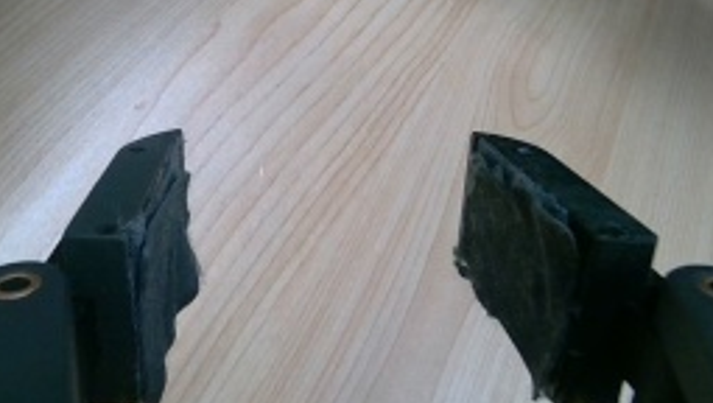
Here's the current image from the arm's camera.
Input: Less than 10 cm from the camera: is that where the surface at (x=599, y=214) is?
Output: Yes.
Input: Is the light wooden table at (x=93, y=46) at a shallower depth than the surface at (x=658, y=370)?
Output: No.
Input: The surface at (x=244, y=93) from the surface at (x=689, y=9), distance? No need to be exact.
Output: Around 32 cm.
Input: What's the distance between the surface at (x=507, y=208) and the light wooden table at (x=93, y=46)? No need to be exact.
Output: About 17 cm.
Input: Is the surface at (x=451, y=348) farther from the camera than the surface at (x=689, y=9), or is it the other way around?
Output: Looks like the surface at (x=689, y=9).
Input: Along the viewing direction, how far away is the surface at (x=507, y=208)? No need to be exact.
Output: Its depth is about 10 cm.
